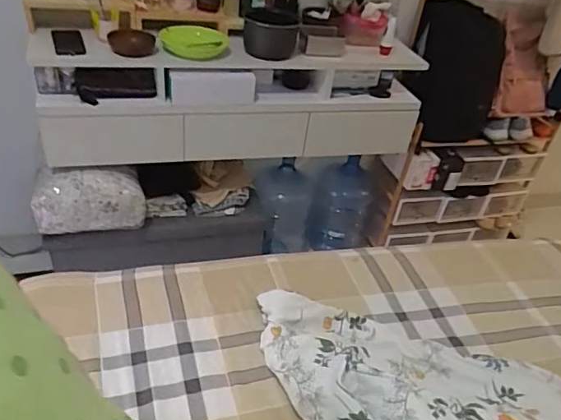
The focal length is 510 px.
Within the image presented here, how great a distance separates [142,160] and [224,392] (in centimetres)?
86.6

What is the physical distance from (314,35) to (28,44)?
0.807 metres

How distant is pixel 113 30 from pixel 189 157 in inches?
15.60

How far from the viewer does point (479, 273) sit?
128.9 centimetres

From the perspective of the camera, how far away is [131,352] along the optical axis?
3.248ft

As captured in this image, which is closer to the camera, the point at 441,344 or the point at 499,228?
the point at 441,344

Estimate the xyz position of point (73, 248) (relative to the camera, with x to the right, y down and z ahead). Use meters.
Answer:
(-0.680, 0.133, 1.661)

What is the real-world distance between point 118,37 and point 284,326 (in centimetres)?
93.8

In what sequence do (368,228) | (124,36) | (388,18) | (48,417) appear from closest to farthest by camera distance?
(48,417) → (124,36) → (388,18) → (368,228)

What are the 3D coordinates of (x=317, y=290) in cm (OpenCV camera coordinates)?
(9.1, 19.9, 121.0)

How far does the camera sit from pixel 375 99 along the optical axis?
1.673 metres

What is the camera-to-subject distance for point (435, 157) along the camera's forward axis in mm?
1889

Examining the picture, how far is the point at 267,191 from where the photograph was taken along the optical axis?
1902 millimetres

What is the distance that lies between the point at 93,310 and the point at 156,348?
0.545ft

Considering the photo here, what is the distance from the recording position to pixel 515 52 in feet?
6.051

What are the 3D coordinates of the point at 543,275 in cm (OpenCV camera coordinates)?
(67.9, 17.4, 129.9)

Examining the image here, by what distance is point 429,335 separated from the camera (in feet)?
3.730

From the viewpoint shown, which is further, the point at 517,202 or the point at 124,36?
the point at 517,202

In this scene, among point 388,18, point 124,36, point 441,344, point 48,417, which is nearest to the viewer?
point 48,417

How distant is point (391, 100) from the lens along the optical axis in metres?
1.696

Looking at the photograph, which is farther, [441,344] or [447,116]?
[447,116]

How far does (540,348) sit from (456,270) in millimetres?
275

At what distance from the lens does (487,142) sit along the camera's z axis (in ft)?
6.230
